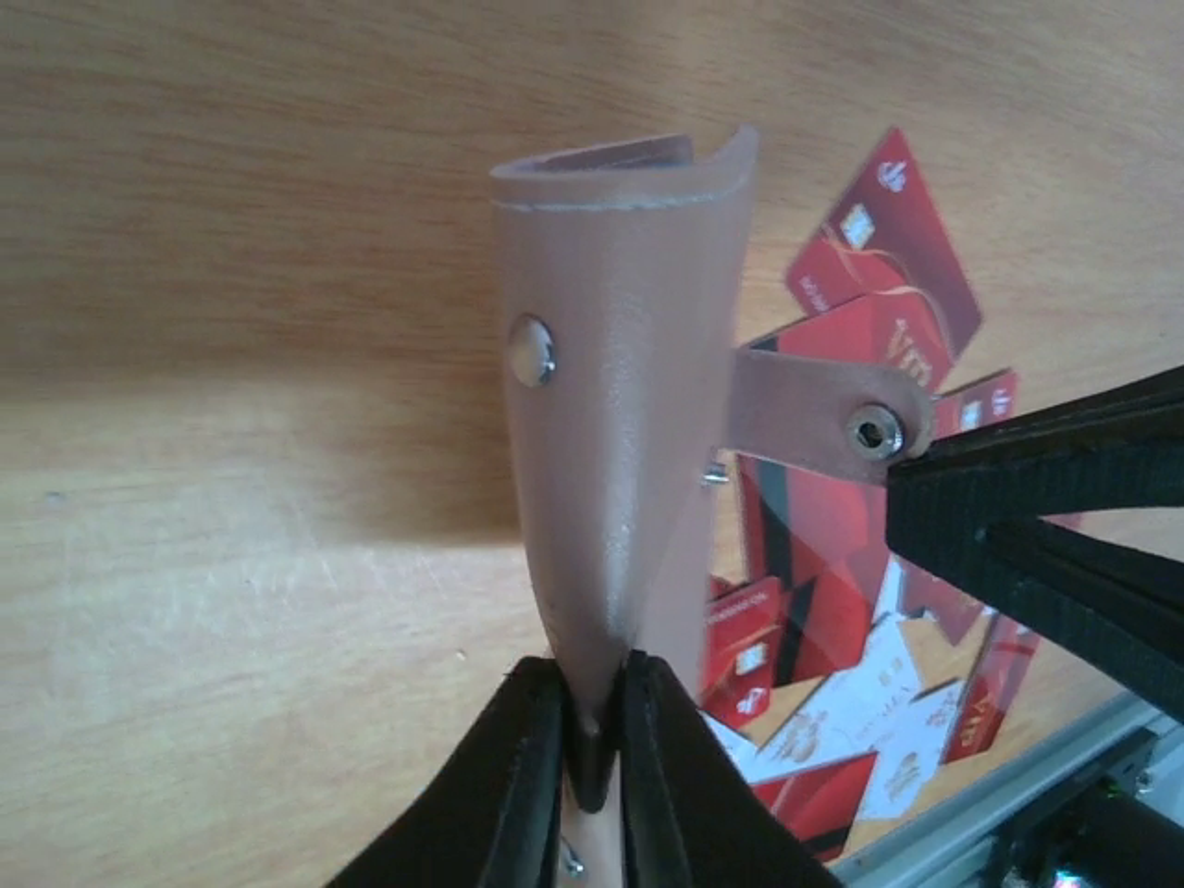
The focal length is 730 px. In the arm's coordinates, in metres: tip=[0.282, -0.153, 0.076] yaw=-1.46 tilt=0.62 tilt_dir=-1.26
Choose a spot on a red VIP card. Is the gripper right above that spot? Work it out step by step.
Red VIP card: at (1009, 648)
Where the gripper would land: (591, 695)
Gap right in the image ≈ 0.282 m
Gap up in the image ≈ -0.141 m (as if seen from straight overhead; perspective puts the point's pixel above the landing spot)
Image right, in the arm's axes = (cos(yaw), sin(yaw)) = (cos(-1.46), sin(-1.46)) = (0.111, -0.994)
Image up, in the arm's axes = (-sin(yaw), cos(yaw)) = (0.994, 0.111)
Move = gap right * image right + gap up * image up = 0.282 * (0.111, -0.994) + (-0.141) * (0.994, 0.111) = (-0.109, -0.296) m
Goal = tip + move = (0.282, -0.153) + (-0.109, -0.296) = (0.173, -0.449) m
Distance to move = sqrt((-0.109)^2 + (-0.296)^2) = 0.315 m
Lined up (within 0.02 m)? 0.315 >= 0.02, so no
